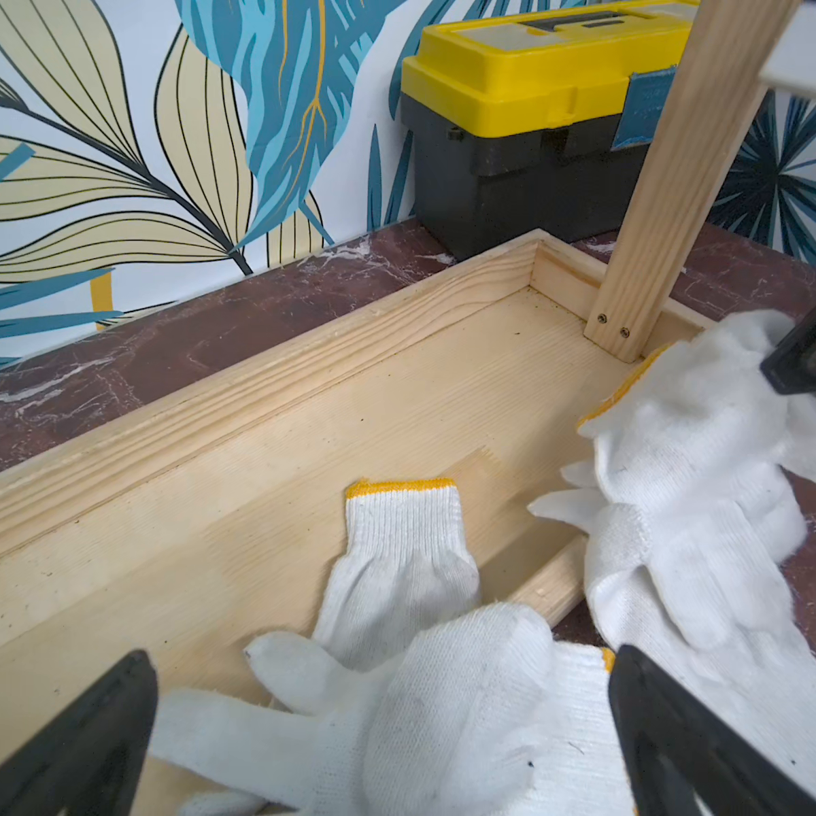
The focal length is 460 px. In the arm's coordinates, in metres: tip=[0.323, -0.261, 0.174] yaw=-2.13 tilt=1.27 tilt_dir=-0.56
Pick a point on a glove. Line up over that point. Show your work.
Glove: at (419, 735)
Spot straight below the gripper: (379, 762)
Error right in the picture ≈ 0.015 m
Error up in the picture ≈ 0.007 m
Picture right, in the arm's axes = (cos(yaw), sin(yaw)) = (cos(-2.13), sin(-2.13)) = (-0.531, -0.848)
Picture up, in the arm's axes = (-sin(yaw), cos(yaw)) = (0.848, -0.531)
Move = error right × picture right + error up × picture up = 0.015 × (-0.531, -0.848) + 0.007 × (0.848, -0.531) = (-0.002, -0.016) m
Target = tip + move = (0.323, -0.261) + (-0.002, -0.016) = (0.321, -0.277) m
Length of the move = √((-0.002)² + (-0.016)²) = 0.016 m
Lined up before the move (within 0.02 m)? 0.016 < 0.02, so yes
